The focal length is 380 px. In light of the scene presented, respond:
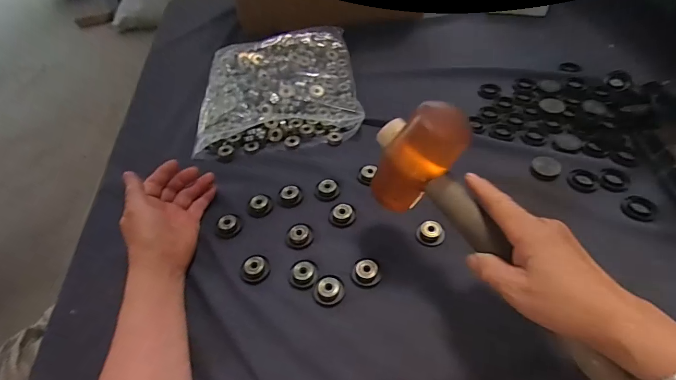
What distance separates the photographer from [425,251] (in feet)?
1.367

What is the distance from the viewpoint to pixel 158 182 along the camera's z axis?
452mm

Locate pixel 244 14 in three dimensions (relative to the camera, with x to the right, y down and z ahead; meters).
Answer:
(-0.192, -0.358, 0.768)

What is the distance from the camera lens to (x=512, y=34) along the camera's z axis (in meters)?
0.764

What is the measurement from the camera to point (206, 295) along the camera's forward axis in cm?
39.9

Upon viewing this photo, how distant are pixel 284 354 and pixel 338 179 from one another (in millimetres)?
228

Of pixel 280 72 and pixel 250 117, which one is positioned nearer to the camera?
pixel 250 117

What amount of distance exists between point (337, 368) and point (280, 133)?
0.344m

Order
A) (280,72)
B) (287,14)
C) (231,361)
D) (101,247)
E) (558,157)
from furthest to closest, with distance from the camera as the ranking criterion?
1. (287,14)
2. (280,72)
3. (558,157)
4. (101,247)
5. (231,361)

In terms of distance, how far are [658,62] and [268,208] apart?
2.347 feet

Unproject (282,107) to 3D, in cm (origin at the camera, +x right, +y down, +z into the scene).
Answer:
(-8.6, -12.9, 58.8)

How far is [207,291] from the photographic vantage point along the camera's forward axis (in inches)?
15.84

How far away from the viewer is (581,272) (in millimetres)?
248

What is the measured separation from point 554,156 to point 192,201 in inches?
18.36

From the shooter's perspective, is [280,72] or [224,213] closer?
[224,213]

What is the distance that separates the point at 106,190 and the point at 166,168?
145 mm

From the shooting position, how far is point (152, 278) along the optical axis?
0.369 meters

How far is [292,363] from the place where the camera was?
1.143ft

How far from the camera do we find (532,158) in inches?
18.90

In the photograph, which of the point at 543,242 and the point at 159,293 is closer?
the point at 543,242

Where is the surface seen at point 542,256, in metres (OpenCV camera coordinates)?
(0.141, 0.046, 0.259)

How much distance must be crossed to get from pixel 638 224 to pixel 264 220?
429mm

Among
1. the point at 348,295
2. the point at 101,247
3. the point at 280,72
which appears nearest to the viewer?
the point at 348,295
